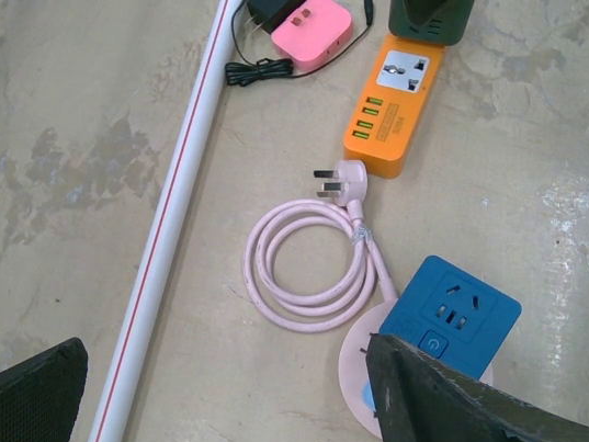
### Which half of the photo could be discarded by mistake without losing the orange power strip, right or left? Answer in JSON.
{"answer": "left"}

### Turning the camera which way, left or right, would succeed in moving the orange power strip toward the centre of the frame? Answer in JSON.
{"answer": "right"}

